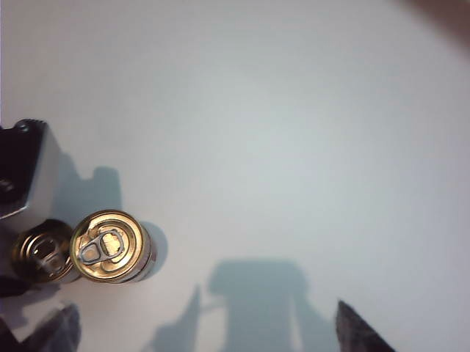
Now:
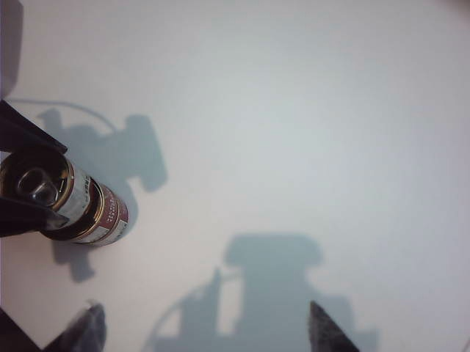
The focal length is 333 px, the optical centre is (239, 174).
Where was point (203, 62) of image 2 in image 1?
[254, 115]
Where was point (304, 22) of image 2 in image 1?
[356, 84]
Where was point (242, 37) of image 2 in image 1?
[295, 94]
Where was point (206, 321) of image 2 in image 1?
out of view
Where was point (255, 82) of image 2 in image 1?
[305, 140]
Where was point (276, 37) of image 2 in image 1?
[328, 97]
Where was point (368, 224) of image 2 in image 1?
[415, 300]
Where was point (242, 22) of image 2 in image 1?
[295, 79]
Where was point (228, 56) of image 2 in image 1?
[279, 111]
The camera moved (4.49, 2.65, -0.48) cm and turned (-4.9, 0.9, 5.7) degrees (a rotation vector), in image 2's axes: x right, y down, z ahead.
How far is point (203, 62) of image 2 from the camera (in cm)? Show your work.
Match in image 1: (254, 115)
Lens distortion: small
Without the rotation = (254, 115) rotated by (4.9, -0.9, -5.7) degrees = (242, 84)
Shift in x = 242 - 203 = 39 px
Pixels from centre = 242 - 239 = 3 px
Depth = (focal length * move right - pixels from centre * move ahead) / shift = (333 * 4.49 - 3 * (-0.48)) / 39 = (1495.17 - (-1.44)) / 39 = 1496.61 / 39 = 38.4 cm
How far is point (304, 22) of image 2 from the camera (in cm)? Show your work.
Match in image 1: (356, 84)
Lens distortion: small
Without the rotation = (356, 84) rotated by (4.9, -0.9, -5.7) degrees = (342, 42)
Shift in x = 342 - 304 = 38 px
Pixels from centre = 342 - 239 = 103 px
Depth = (focal length * move right - pixels from centre * move ahead) / shift = (333 * 4.49 - 103 * (-0.48)) / 38 = (1495.17 - (-49.44)) / 38 = 1544.61 / 38 = 40.6 cm
